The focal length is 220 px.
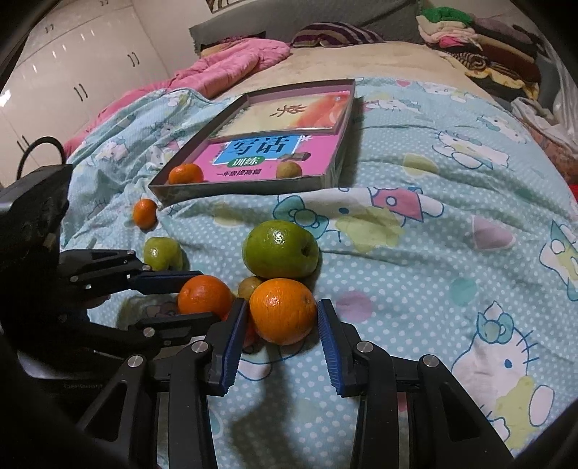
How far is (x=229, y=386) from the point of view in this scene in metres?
0.07

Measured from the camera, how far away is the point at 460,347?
0.297 ft

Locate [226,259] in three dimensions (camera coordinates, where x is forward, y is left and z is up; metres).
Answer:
(0.176, 0.047, -0.010)

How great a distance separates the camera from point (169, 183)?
0.22 metres

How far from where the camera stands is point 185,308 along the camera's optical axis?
0.14 metres

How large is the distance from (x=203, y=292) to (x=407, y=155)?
0.21 meters

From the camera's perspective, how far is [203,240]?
0.19 metres

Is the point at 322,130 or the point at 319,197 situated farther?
the point at 322,130

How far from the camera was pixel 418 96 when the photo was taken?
269mm

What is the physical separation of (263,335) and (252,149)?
23.0cm

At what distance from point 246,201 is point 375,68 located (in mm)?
604

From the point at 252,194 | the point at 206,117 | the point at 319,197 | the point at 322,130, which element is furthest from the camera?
the point at 206,117

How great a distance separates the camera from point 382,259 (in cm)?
13.1

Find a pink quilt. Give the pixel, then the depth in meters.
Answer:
[231,69], 0.618 meters

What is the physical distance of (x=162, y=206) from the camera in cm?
25.2

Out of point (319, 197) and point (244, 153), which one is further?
point (244, 153)

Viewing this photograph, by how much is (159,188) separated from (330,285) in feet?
0.71

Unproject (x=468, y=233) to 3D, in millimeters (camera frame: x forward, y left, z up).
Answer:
(112, -123, 9)
